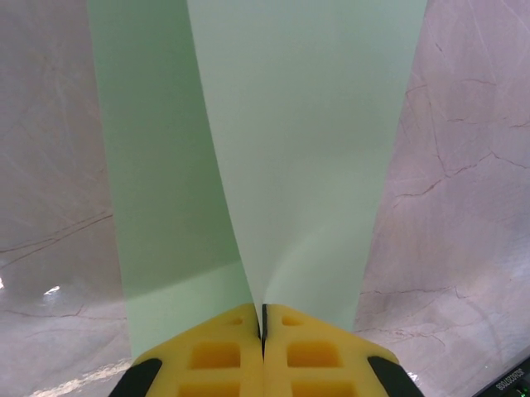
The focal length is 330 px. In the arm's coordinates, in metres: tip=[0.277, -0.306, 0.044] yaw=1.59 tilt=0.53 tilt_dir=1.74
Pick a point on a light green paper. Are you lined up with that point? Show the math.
Light green paper: pixel (183, 276)
Going straight down, the gripper lands at: (225, 277)
Gap right in the picture: about -0.014 m
Gap up in the picture: about 0.005 m
Picture right, in the arm's axes = (cos(yaw), sin(yaw)) = (cos(1.59), sin(1.59)) = (-0.019, 1.000)
Picture up, in the arm's axes = (-sin(yaw), cos(yaw)) = (-1.000, -0.019)
Move = gap right * picture right + gap up * picture up = -0.014 * (-0.019, 1.000) + 0.005 * (-1.000, -0.019) = (-0.005, -0.014) m
Goal = tip + move = (0.277, -0.306) + (-0.005, -0.014) = (0.272, -0.320) m
Distance to move = sqrt((-0.005)^2 + (-0.014)^2) = 0.015 m
Lined up (within 0.02 m)? 0.015 < 0.02, so yes
